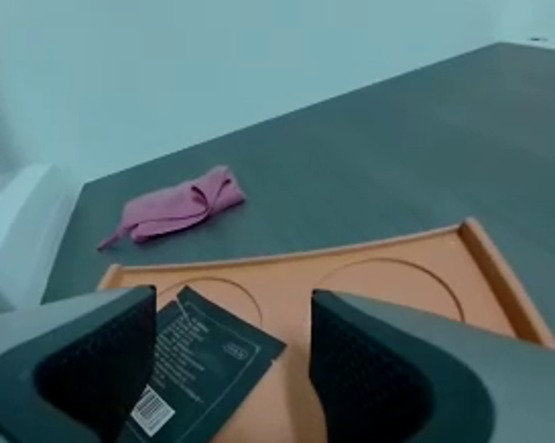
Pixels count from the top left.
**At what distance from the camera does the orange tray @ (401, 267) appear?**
17.6 cm

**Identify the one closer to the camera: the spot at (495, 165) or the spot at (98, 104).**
the spot at (495, 165)

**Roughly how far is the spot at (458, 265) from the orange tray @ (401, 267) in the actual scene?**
3.2 cm

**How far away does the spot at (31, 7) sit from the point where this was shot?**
31.9 cm

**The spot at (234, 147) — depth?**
52.4 cm

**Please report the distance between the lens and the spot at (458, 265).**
16.6 cm

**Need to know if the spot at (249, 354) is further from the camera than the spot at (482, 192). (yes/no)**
no

